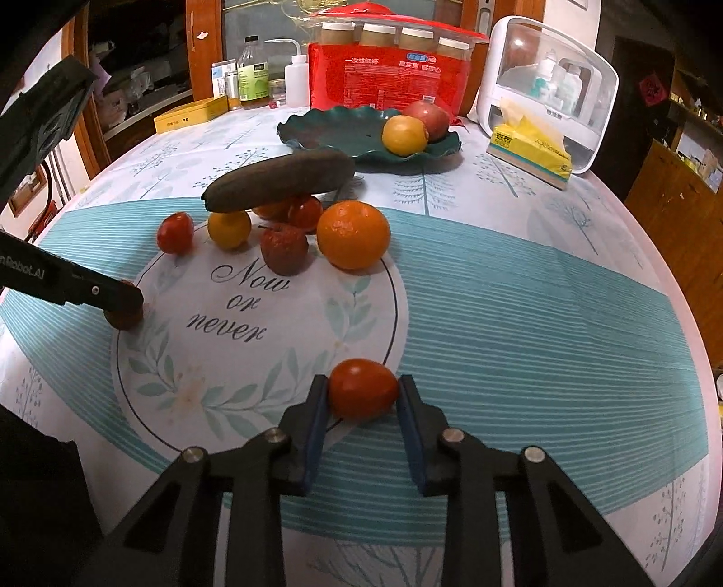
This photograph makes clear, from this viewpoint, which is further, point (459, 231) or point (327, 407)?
point (459, 231)

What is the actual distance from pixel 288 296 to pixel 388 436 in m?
0.098

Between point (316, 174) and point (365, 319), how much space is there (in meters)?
0.107

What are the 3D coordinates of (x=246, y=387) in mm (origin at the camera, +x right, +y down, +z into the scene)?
(-58, 38, 127)

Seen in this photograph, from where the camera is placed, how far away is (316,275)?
17.3cm

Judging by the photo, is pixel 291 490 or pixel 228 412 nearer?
pixel 291 490

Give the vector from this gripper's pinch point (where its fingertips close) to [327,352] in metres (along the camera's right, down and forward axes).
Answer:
(-0.019, -0.015, 0.012)

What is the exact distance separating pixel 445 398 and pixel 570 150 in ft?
1.844

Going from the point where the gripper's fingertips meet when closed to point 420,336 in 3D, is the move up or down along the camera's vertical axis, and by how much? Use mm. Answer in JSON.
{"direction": "up", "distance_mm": 22}

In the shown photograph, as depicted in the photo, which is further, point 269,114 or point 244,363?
point 269,114

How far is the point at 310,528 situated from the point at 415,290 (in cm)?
14.5

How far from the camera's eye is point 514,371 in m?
0.139

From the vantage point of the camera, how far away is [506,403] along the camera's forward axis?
0.128 metres

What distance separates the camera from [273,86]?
0.451m

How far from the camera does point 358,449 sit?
113mm

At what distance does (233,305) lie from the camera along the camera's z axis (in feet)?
0.509

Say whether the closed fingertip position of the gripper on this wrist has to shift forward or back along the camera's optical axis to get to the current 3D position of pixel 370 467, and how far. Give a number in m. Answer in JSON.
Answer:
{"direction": "back", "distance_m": 0.020}

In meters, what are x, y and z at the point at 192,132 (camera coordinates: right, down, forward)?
(-0.344, -0.362, 0.394)

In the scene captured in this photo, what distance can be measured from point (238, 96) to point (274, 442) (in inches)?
29.47

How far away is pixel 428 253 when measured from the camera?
7.55 inches

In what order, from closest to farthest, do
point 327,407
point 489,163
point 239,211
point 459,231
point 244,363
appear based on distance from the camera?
1. point 327,407
2. point 244,363
3. point 239,211
4. point 459,231
5. point 489,163

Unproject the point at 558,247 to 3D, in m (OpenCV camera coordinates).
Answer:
(0.195, -0.063, 0.218)

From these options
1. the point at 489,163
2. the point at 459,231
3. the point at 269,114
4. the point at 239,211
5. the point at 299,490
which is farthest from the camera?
the point at 269,114

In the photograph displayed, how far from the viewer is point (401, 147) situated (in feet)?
0.887

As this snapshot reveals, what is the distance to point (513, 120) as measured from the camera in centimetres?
30.4

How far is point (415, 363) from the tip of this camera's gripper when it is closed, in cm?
3.1

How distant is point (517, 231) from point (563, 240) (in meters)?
0.065
